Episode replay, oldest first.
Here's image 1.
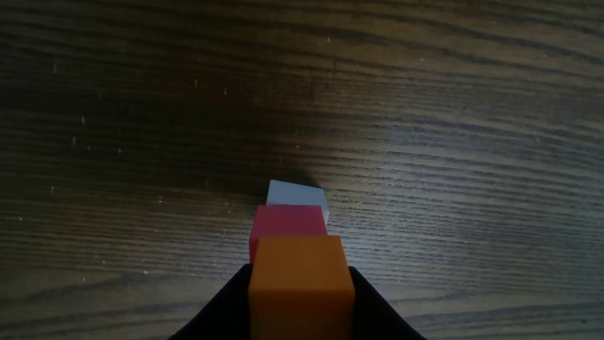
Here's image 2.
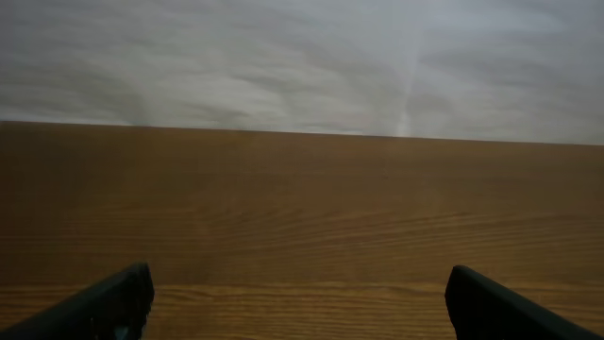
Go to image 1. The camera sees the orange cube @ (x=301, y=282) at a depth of 7.7 centimeters.
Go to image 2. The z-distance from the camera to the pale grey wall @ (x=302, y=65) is 58.8 centimeters.
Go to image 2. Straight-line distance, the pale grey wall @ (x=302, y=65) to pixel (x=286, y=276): 41.3 centimeters.
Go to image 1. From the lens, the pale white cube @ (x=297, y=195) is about 14.0 centimeters away.
